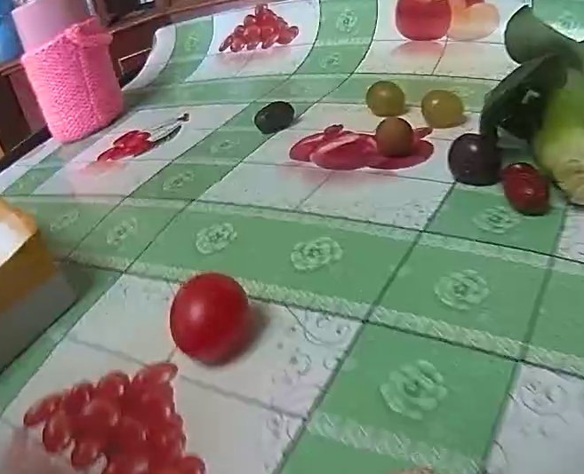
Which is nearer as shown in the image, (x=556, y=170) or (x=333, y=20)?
(x=556, y=170)

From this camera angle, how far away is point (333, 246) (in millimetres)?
241

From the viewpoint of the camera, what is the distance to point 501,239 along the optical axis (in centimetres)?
22.2

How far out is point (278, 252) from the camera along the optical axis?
0.808 feet

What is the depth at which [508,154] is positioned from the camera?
26.7cm

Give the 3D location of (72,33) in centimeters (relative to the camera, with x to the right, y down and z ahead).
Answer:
(-19.6, -18.6, 43.1)

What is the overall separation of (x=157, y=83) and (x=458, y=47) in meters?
0.311

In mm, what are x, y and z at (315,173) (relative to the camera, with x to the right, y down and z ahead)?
(12, -35, 304)

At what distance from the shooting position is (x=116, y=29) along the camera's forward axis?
1385 mm

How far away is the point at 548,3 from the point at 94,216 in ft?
1.172

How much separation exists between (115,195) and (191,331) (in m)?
0.188

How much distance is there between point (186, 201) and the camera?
311 mm

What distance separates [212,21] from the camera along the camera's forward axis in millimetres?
563

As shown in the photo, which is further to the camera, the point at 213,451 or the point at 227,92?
the point at 227,92

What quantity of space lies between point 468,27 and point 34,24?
36.6cm

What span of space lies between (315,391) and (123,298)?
0.117 m

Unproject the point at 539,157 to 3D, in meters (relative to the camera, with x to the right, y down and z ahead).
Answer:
(0.114, -0.042, 0.241)

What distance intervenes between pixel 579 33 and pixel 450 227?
0.817 ft

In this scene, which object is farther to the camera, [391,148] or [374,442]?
[391,148]

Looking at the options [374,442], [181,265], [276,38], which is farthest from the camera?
[276,38]

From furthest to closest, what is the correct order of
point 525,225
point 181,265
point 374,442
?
1. point 181,265
2. point 525,225
3. point 374,442

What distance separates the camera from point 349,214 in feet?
0.854

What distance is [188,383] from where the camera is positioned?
0.193 metres
